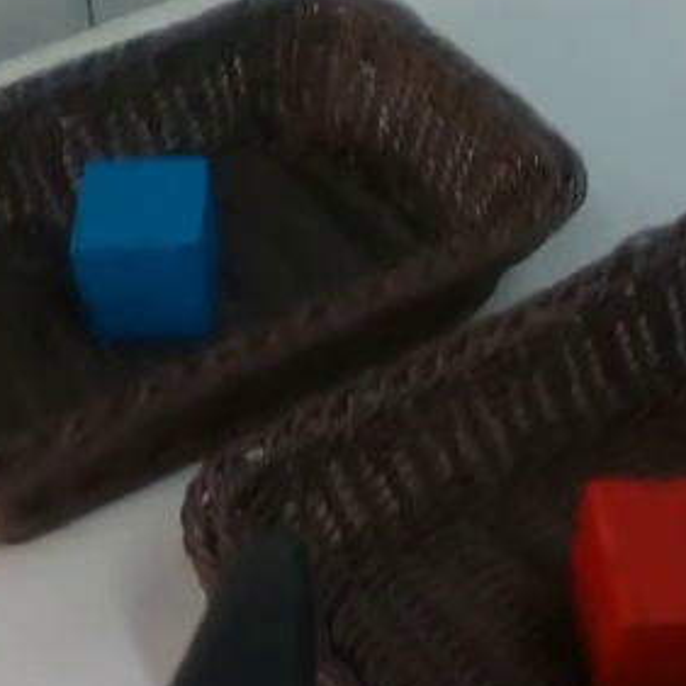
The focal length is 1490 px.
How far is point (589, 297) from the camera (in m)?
0.52
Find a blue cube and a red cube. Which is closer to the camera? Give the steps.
Blue cube: at (147, 244), depth ≈ 54.9 cm
Red cube: at (677, 592), depth ≈ 42.9 cm
Depths: 42.9 < 54.9
Closer to the camera: red cube
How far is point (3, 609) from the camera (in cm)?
52.1
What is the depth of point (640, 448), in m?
0.53
